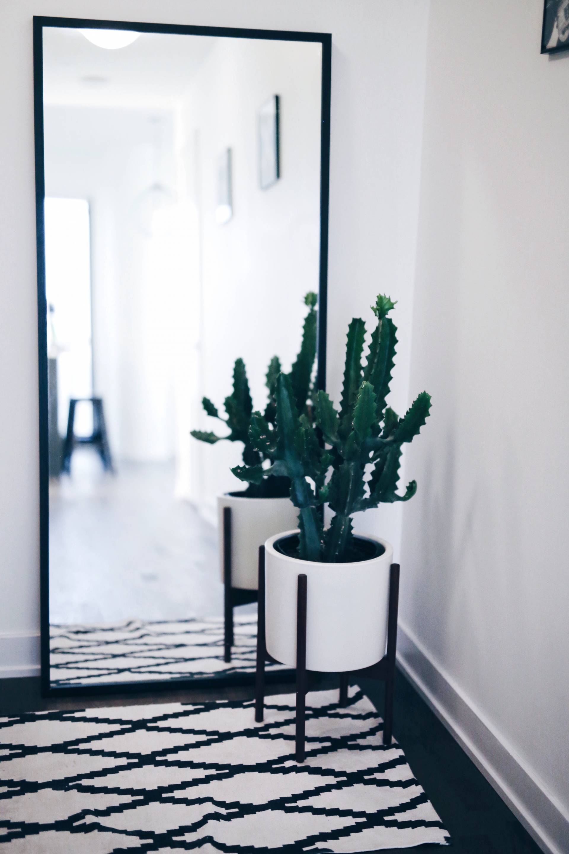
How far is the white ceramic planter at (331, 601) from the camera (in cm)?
168.7
